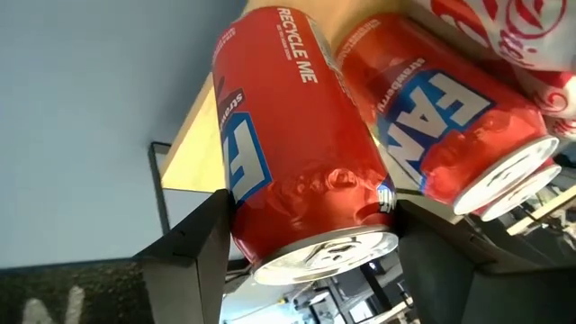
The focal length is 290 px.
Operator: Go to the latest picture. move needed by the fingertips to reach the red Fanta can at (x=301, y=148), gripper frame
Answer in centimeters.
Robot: left: 0.6, then up: 2.6, then back: 0.3
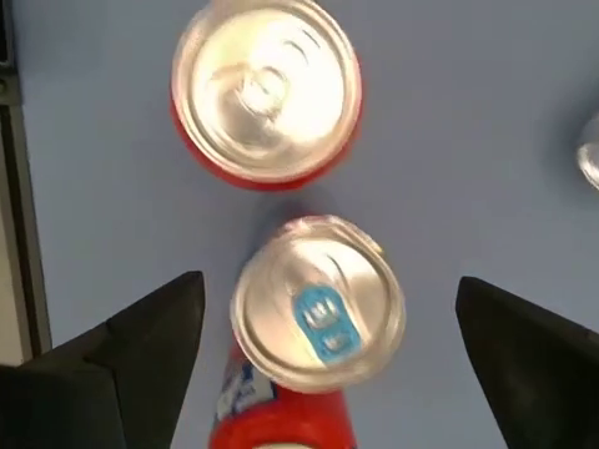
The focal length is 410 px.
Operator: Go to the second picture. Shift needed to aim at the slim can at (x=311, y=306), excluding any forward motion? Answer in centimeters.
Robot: left: 0.6, then down: 1.5
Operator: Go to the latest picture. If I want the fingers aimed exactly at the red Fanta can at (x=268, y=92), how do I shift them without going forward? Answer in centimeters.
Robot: left: 1.9, then up: 5.0
